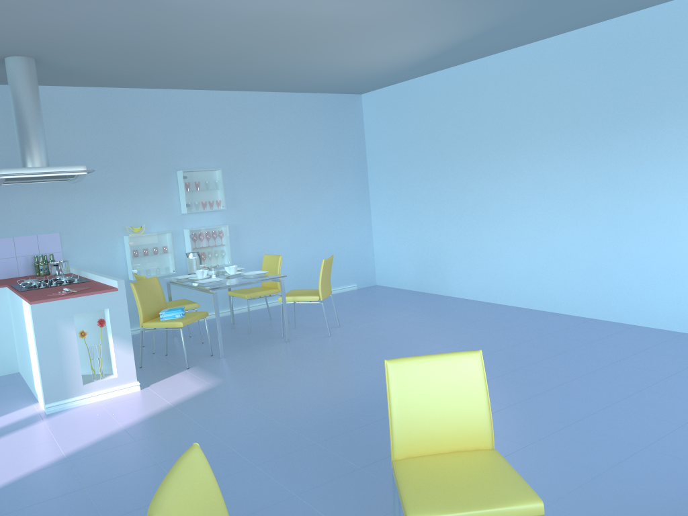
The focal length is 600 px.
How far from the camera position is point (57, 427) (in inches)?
144

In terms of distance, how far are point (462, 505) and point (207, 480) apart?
727 millimetres

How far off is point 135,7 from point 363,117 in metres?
4.39

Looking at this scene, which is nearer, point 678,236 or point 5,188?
point 678,236

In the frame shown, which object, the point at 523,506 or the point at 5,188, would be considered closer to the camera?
the point at 523,506

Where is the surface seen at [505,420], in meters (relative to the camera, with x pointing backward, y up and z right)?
(-3.19, -0.87, 0.87)

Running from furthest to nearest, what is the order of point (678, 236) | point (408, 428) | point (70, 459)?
point (678, 236)
point (70, 459)
point (408, 428)

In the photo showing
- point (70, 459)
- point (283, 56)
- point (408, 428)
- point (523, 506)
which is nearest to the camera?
point (523, 506)

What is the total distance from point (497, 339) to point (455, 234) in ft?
6.49

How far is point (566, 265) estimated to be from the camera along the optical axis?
17.6 ft

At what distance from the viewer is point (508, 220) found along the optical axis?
5.87 meters

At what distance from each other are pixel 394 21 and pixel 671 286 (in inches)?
115

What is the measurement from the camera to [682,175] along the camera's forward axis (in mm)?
4433

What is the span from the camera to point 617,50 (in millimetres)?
4857

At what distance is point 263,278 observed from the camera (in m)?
5.20

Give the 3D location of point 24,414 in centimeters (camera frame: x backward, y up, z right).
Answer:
(-395, -104, -212)

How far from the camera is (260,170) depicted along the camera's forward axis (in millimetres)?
6917

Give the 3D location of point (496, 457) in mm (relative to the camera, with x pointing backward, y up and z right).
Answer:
(-1969, -658, 505)

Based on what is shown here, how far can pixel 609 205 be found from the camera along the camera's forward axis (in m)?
4.93

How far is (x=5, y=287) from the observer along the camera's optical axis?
495 centimetres

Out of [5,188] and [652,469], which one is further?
[5,188]

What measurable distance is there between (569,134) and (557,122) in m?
0.17

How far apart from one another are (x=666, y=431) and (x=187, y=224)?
4.97 meters
